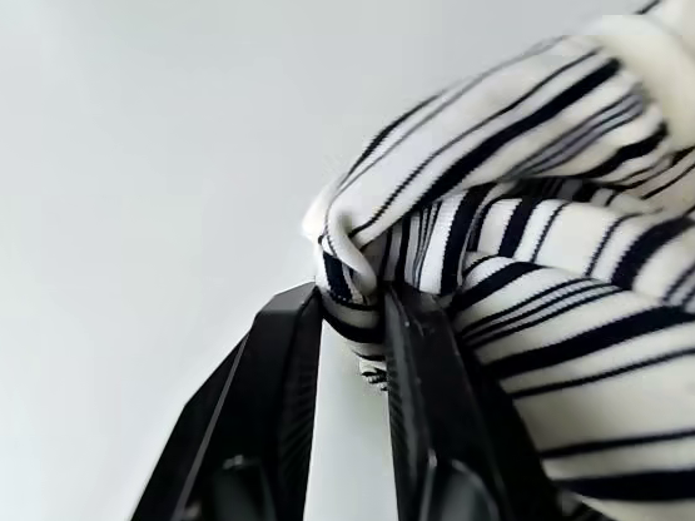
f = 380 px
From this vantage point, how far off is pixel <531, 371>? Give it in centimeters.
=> 7.7 centimeters
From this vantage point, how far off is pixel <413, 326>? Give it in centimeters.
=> 6.8 centimeters
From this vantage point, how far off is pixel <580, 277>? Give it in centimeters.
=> 7.5 centimeters
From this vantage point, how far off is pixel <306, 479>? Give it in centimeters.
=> 6.9 centimeters
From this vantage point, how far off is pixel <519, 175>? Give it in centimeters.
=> 8.6 centimeters
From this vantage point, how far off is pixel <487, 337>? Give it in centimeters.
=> 8.3 centimeters
